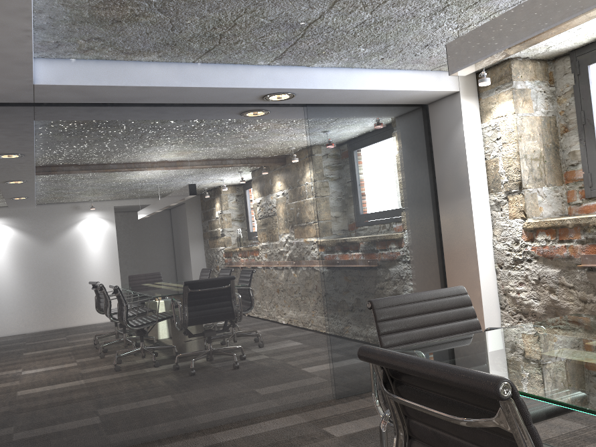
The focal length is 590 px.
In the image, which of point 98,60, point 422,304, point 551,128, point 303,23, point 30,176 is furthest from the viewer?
point 551,128

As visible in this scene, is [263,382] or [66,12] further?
[263,382]

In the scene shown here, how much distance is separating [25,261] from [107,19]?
4.80 ft

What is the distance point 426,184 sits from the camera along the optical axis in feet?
14.4

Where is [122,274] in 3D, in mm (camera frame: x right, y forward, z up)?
(-1037, 3516, -302)

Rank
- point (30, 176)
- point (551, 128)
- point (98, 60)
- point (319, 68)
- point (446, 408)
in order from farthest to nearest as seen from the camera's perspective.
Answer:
1. point (551, 128)
2. point (319, 68)
3. point (30, 176)
4. point (98, 60)
5. point (446, 408)

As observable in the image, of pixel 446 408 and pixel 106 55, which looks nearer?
pixel 446 408

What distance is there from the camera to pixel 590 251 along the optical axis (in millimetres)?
3391

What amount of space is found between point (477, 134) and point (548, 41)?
77cm

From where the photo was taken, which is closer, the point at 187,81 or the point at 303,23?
the point at 303,23

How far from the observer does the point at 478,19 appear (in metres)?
3.10

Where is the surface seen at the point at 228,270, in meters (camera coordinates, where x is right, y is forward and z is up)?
(-0.44, 3.77, -0.30)

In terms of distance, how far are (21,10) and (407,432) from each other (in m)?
1.91

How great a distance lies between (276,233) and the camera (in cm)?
392

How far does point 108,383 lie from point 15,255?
2.93ft

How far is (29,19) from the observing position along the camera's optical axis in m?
2.22

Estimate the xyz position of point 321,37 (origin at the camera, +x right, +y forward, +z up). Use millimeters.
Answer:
(122, 3130, 982)

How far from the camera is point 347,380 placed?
4031 mm

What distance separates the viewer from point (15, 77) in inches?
113

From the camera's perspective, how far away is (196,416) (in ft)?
11.9

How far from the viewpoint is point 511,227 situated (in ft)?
13.0

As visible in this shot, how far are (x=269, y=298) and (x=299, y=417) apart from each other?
767mm

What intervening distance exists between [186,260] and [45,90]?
4.10ft
